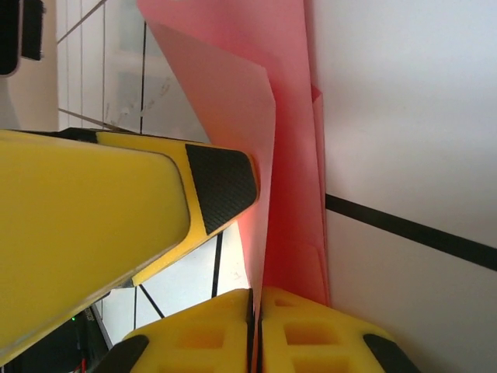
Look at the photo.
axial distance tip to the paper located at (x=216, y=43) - 5.5 cm
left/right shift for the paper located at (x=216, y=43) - 1.4 cm to the left
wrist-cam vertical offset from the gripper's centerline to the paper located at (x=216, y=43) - 7.0 cm up
